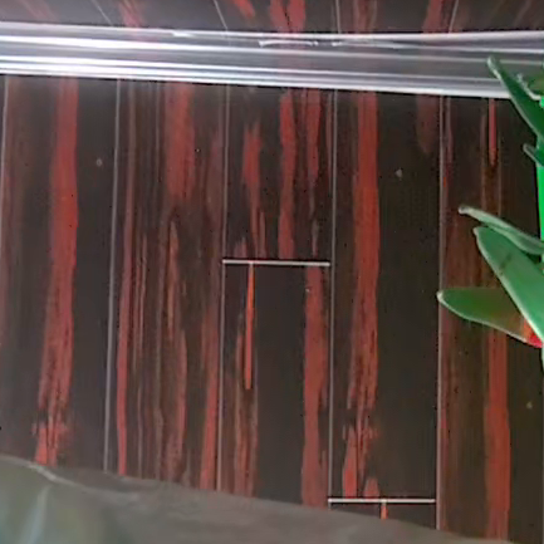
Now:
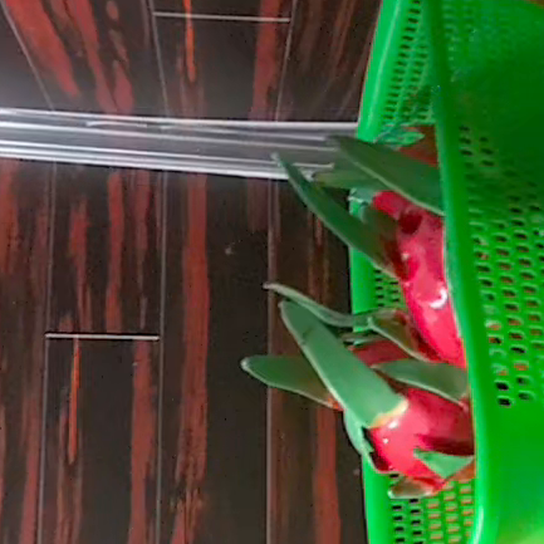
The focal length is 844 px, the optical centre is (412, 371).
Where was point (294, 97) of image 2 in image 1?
[471, 5]
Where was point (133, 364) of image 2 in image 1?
[305, 291]
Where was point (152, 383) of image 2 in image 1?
[324, 311]
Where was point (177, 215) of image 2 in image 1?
[348, 136]
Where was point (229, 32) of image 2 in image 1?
out of view
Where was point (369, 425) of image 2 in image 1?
out of view
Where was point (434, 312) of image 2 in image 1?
out of view
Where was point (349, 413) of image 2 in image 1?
out of view
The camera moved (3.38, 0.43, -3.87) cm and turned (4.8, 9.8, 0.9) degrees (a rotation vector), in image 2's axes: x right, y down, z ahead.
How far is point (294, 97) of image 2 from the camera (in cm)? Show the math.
Same point in image 1: (471, 5)
Lens distortion: small, but non-square pixels can throw off triangulation
Depth ~ 85.1 cm
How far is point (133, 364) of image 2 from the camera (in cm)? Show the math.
Same point in image 1: (305, 291)
Lens distortion: small
Without the rotation = (305, 291) rotated by (-4.8, -9.8, -0.9) degrees = (154, 363)
Shift in x = 154 - 133 = 21 px
Pixels from centre = 154 - 412 = -258 px
Depth = (focal length * move right - pixels from centre * move ahead) / shift = (844 * 3.38 - (-258) * (-3.87)) / 21 = (2852.72 - 998.46) / 21 = 1854.26 / 21 = 88.3 cm
